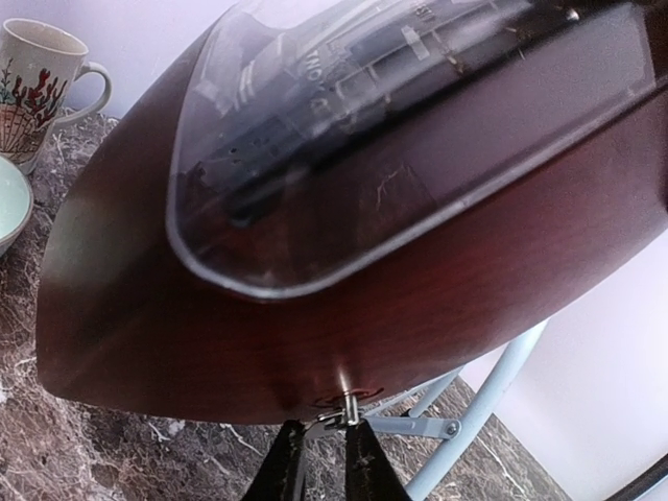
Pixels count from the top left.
the spot at x=62, y=61 z-depth:
21.7 cm
3D distance between the spot at x=132, y=205 and the small metal key at x=344, y=405:
6.9 cm
distance camera to the small metal key at x=344, y=405:
8.5 cm
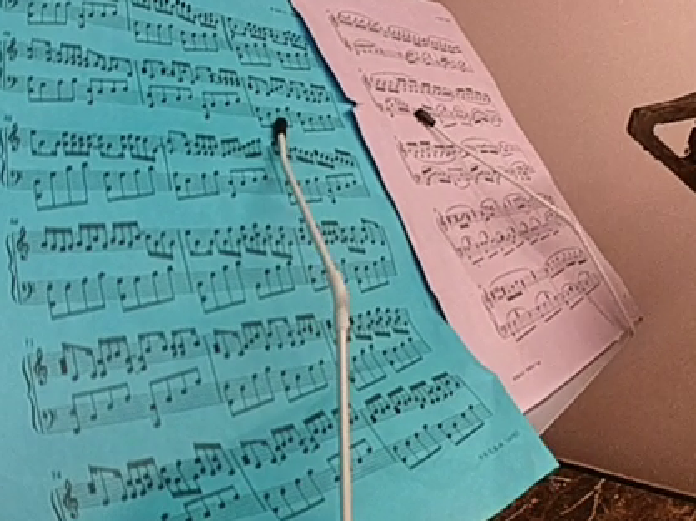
the blue page at x=190, y=253 z-depth:
19.6 cm
3D distance between the blue page at x=190, y=253 and the spot at x=648, y=498:
87.2 cm
distance camera to the spot at x=268, y=162:
24.1 cm
